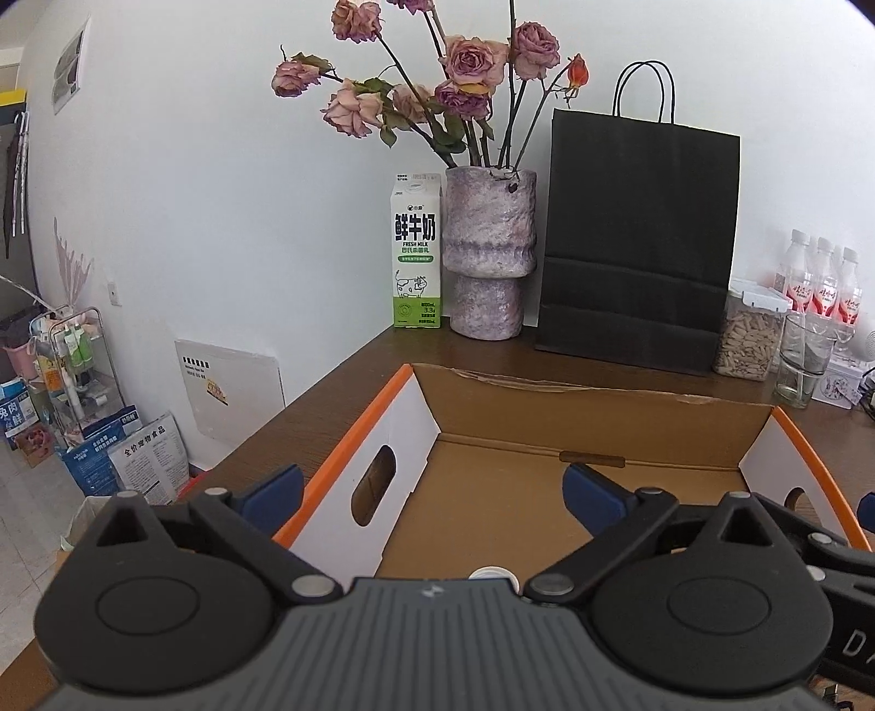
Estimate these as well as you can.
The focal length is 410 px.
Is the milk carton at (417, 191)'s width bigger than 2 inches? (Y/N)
Y
